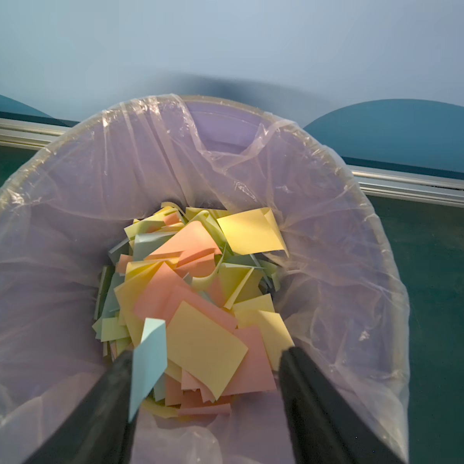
The straight-line distance between the gripper tips and the yellow sticky note at (204, 348) is 0.157 m.
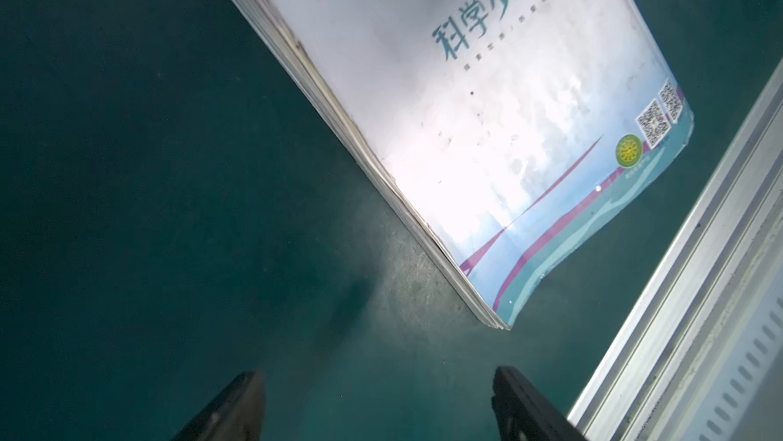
The straight-line distance between the gripper tips and the book at (464, 44) is 0.126 m.
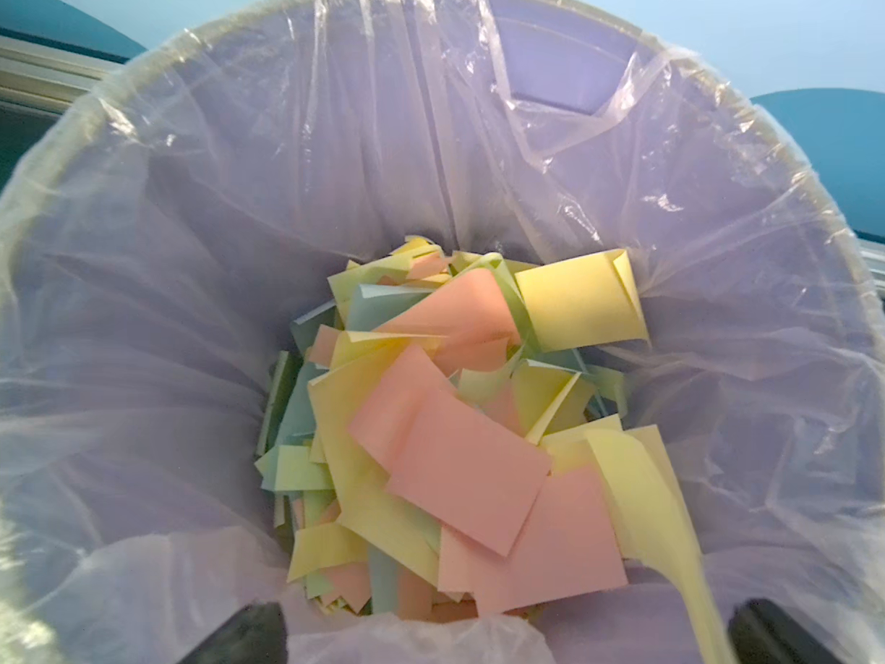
The straight-line distance between the gripper tips and the yellow sticky note at (580, 292) is 0.196 m.
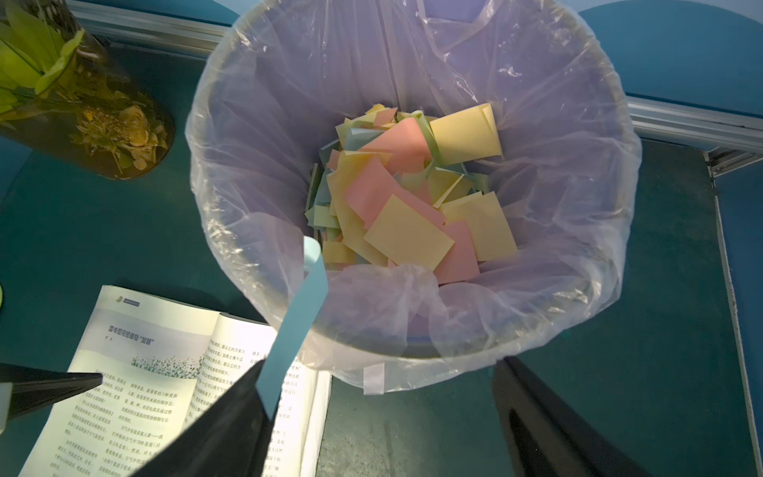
The straight-line distance between the gripper tips and the exposed inner page at (144, 342) is 0.430 m.
